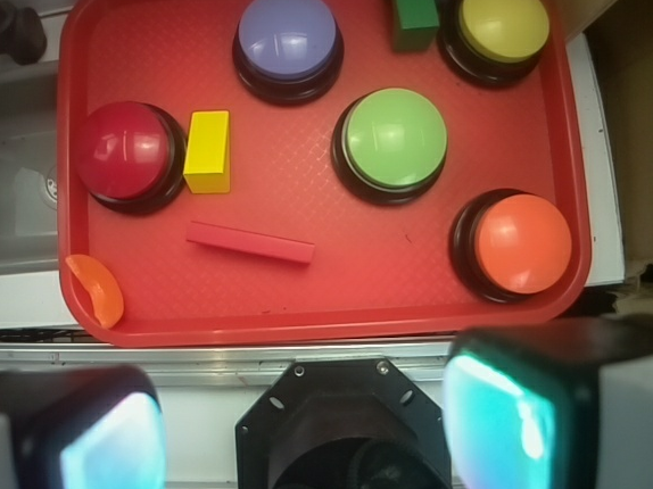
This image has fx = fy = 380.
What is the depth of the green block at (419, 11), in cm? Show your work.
Real size ≈ 3.3 cm
Edge pixels: (393, 15), (436, 10)
Size in pixels = sqrt((436 - 393)^2 + (15 - 10)^2) = 43 px
Distance = focal length * real size / size in pixels = 380 * 3.3 / 43 = 29.2 cm
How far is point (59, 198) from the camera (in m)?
0.274
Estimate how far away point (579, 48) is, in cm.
30.2
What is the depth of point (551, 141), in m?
0.294
